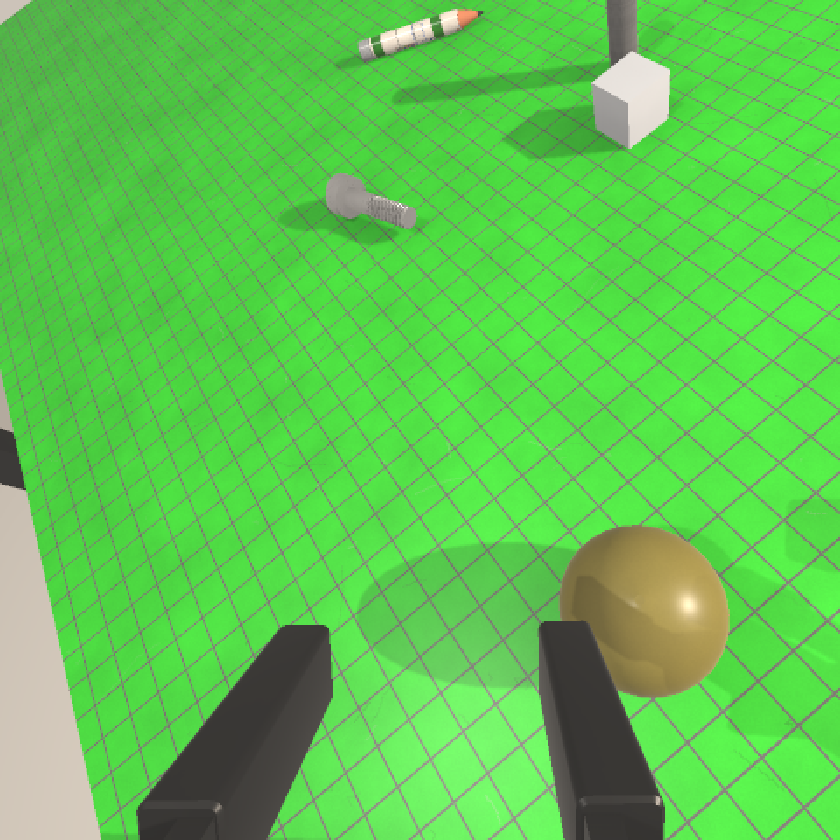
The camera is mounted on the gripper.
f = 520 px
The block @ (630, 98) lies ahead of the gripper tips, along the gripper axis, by 258 mm.
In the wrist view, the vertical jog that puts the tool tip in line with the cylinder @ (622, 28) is 287 mm up.
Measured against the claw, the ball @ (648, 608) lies right.
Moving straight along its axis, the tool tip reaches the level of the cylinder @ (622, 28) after 293 mm.
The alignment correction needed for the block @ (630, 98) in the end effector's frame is 102 mm right and 224 mm up.
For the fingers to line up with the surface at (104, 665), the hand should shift 222 mm left.
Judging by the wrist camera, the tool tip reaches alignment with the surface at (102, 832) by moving down.
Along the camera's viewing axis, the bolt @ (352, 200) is 388 mm out.
